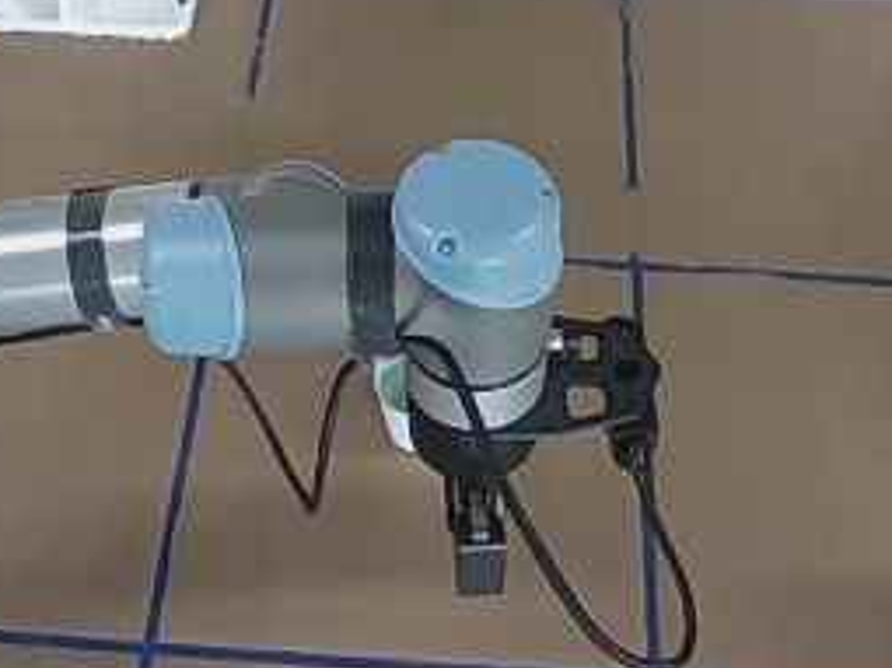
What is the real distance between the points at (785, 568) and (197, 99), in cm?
74.0
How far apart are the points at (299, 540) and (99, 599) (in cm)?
16.7
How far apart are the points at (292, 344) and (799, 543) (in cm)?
64.1
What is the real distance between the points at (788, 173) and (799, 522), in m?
0.39
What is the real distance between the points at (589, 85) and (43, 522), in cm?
71.1
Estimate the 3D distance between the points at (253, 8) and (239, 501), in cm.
60.3
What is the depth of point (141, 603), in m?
1.04
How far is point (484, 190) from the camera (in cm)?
57.5
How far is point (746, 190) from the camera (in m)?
1.30
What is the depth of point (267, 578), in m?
1.05
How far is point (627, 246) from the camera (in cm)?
125.2
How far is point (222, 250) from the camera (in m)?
0.58
